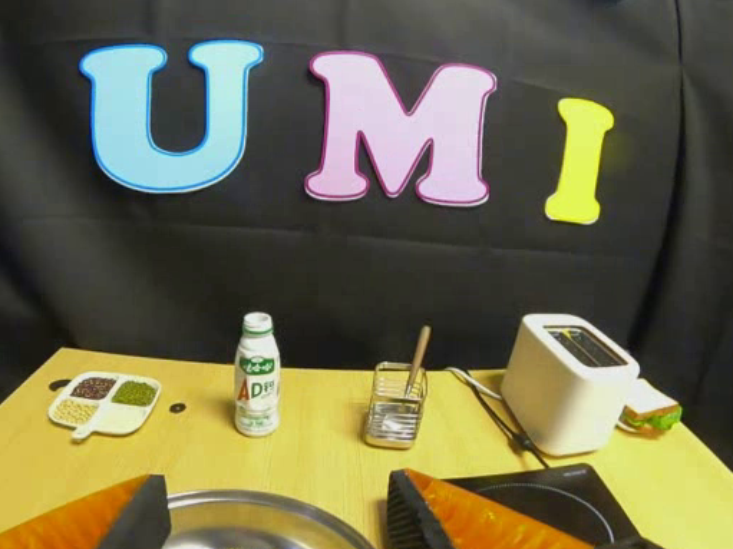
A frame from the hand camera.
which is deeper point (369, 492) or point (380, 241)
Point (380, 241)
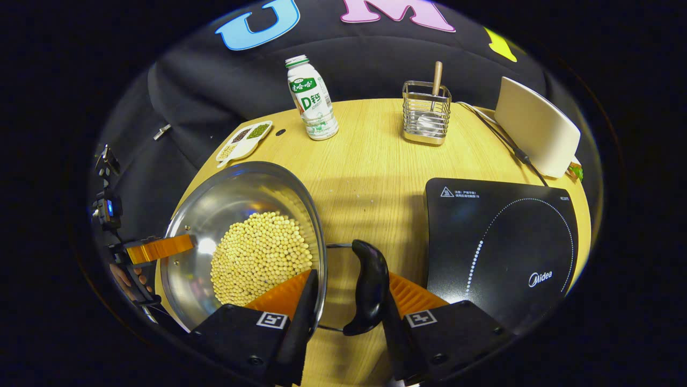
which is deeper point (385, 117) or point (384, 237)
Point (385, 117)
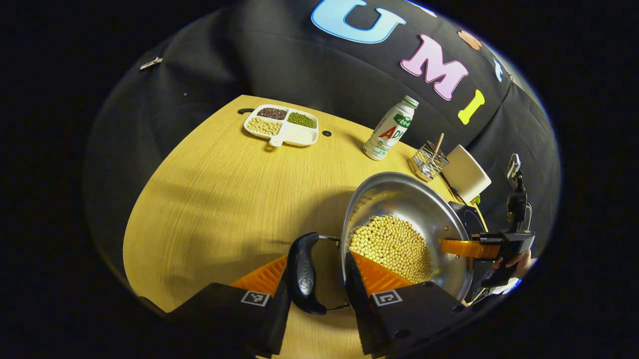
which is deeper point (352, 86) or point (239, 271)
Point (352, 86)
